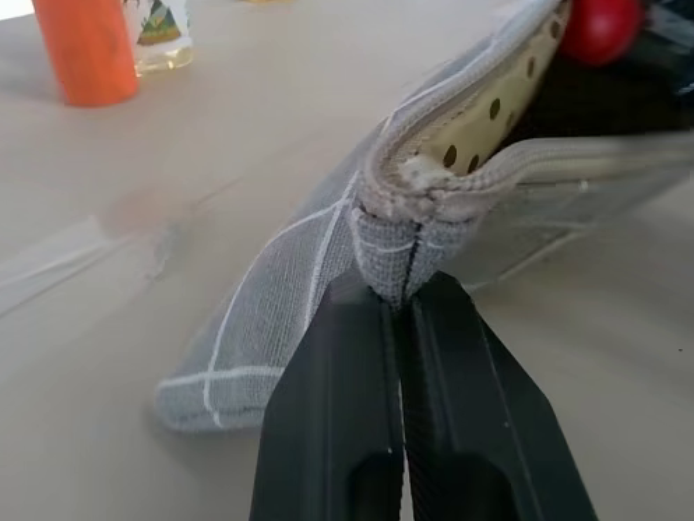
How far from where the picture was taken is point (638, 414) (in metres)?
0.152

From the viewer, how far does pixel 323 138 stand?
295 millimetres

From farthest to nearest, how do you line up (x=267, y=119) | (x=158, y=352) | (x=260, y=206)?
1. (x=267, y=119)
2. (x=260, y=206)
3. (x=158, y=352)

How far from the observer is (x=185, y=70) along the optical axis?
1.273ft

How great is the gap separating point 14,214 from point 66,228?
3.1 centimetres

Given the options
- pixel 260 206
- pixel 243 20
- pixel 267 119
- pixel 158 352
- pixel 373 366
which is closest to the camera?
pixel 373 366

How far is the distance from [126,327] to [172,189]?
0.091 m

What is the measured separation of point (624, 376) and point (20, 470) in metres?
0.166

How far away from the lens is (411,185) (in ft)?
0.234

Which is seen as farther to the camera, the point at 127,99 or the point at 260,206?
the point at 127,99

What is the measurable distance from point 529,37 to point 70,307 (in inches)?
6.51

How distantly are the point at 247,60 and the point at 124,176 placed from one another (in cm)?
18.2

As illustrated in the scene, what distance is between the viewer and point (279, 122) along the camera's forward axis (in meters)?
0.314

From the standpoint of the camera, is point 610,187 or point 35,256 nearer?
point 610,187

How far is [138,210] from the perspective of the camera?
0.238m

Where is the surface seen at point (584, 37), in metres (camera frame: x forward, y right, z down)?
(0.145, 0.063, -0.059)

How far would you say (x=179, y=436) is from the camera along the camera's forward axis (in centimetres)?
14.4

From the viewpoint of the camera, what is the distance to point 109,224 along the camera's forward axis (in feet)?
0.752

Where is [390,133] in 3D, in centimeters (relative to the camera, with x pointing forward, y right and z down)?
(8.0, 0.6, -1.8)

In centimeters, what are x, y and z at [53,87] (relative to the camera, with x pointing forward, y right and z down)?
(36.5, -20.1, -11.8)

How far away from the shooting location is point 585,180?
9.1 centimetres
